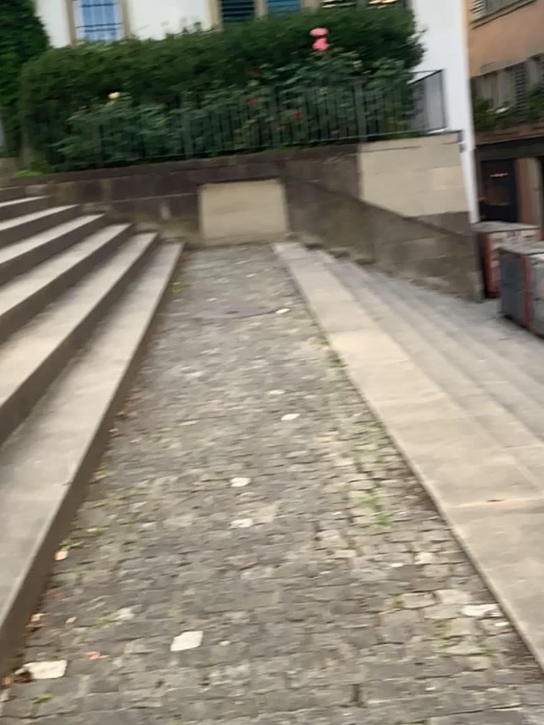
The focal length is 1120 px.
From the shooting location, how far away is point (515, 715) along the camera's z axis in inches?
87.1

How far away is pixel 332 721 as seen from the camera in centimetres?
226

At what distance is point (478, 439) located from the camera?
4144mm

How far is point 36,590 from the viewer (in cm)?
280

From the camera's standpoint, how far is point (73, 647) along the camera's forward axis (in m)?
2.65

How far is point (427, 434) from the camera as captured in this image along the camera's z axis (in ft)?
13.9

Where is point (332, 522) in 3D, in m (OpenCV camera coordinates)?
(0.18, 0.48, 3.39)

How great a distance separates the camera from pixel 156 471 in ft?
13.4

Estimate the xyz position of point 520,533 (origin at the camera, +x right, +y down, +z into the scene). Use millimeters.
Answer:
(697, 478, 3170)

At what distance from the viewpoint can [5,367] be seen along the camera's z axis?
4.83 meters

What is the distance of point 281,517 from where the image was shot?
3475mm

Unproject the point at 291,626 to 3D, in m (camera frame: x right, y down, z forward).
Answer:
(0.05, 0.62, 2.69)
